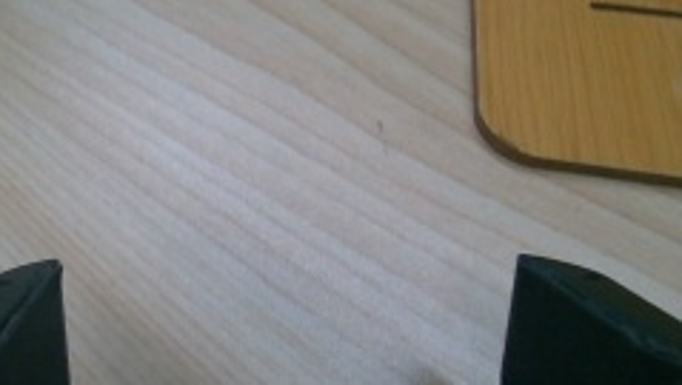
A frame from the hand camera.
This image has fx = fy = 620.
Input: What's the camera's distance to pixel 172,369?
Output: 10.8 cm.
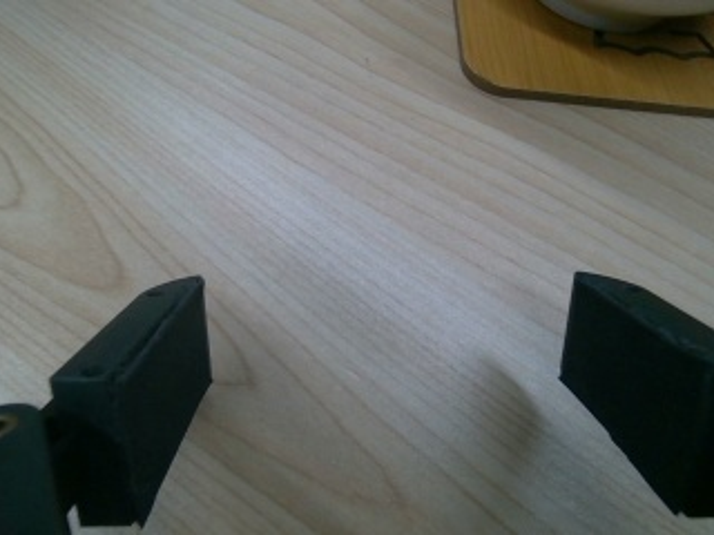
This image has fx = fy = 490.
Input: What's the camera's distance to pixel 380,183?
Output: 13.5 cm.
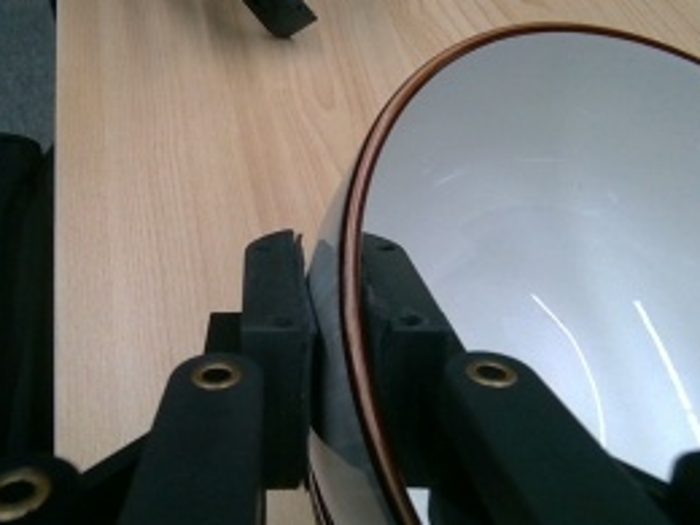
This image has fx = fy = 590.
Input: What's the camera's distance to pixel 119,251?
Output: 22.2 cm.
